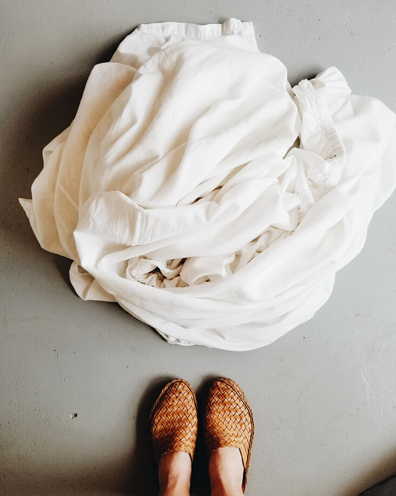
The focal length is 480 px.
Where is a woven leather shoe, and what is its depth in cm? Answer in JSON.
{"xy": [228, 420], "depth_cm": 92.7}
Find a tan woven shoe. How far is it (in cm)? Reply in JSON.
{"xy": [174, 420], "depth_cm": 91.9}
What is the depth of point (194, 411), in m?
0.94
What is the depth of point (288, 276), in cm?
75.2
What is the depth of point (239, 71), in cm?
73.2
